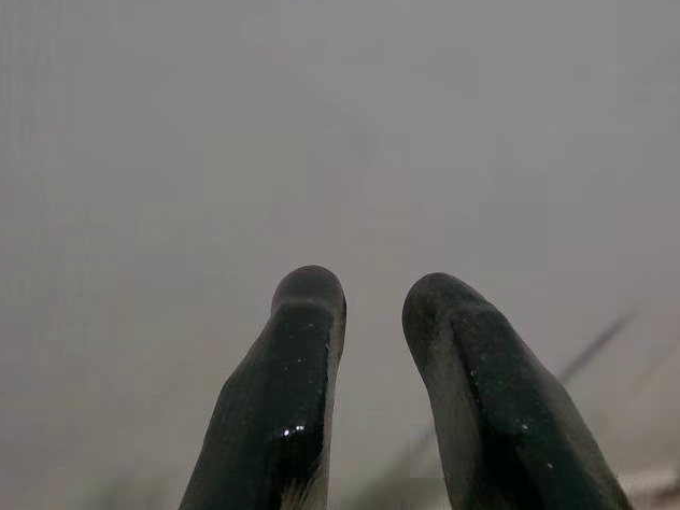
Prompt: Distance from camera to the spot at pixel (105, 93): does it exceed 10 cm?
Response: yep

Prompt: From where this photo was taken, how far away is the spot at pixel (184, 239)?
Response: 21.7 cm

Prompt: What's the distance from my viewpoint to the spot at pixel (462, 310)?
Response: 7.6 cm

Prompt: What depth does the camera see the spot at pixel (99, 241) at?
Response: 21.2 cm

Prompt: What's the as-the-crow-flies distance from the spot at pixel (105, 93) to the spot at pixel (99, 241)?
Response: 7.8 cm

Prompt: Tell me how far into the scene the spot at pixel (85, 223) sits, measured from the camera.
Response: 20.3 cm

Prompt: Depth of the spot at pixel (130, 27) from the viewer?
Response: 15.0 cm

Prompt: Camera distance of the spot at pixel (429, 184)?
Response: 21.5 cm

